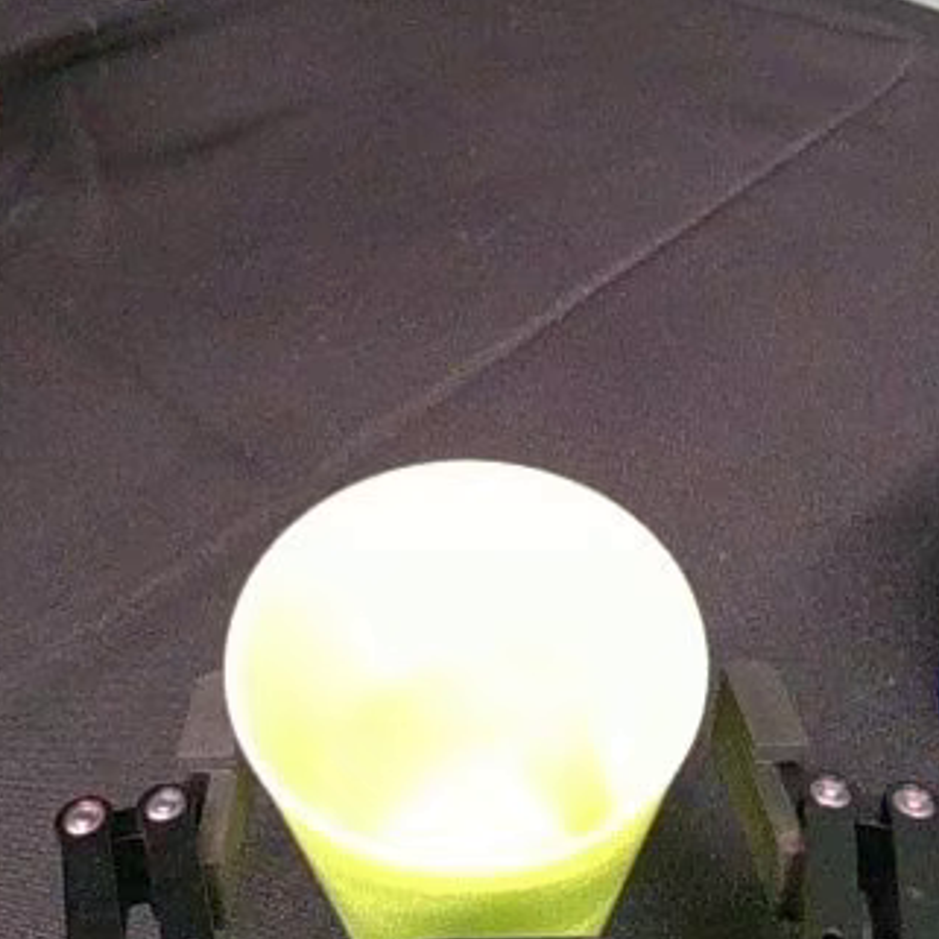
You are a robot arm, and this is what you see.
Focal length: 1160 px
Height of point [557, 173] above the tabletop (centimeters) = 0.0
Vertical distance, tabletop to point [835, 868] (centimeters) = 8.5
